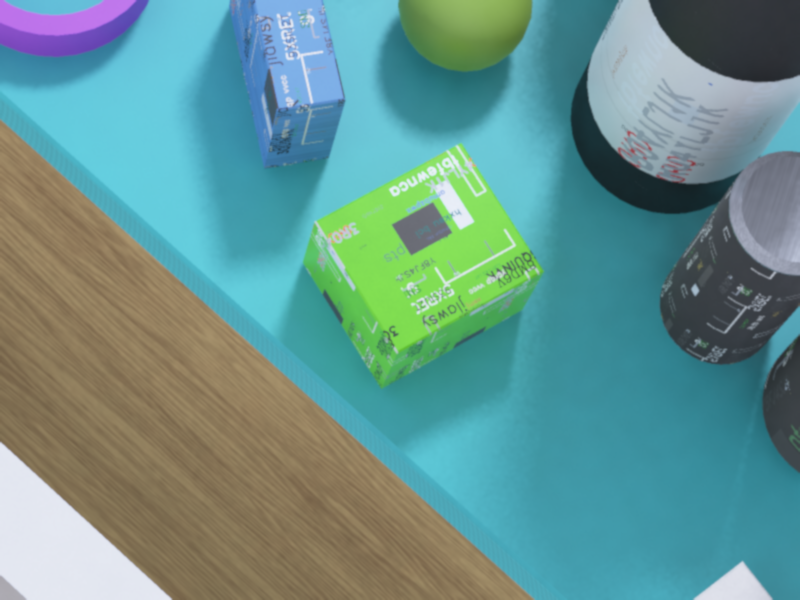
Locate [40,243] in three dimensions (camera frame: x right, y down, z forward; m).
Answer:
(-0.285, -0.045, 2.088)

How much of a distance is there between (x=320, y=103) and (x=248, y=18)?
0.06 meters

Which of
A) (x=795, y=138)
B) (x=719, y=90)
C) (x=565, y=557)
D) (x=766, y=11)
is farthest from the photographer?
(x=795, y=138)

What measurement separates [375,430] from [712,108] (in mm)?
205

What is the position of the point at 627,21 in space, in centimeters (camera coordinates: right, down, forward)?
(9.4, -11.5, 108.6)

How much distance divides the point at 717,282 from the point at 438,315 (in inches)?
4.60

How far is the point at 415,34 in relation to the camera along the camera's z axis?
3.835ft

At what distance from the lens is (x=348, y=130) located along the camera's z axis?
1186 millimetres

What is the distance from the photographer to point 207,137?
117.6cm

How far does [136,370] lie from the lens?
2.07 metres

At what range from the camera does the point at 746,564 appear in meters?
1.15

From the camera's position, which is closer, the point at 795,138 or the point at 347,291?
the point at 347,291

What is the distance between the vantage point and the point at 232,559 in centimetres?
203.0

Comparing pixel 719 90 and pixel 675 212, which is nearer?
pixel 719 90

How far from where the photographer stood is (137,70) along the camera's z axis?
1182 millimetres

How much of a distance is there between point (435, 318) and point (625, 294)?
113 millimetres

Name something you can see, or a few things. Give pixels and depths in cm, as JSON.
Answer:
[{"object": "box", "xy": [421, 265], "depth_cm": 111.2}]

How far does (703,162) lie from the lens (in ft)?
3.71
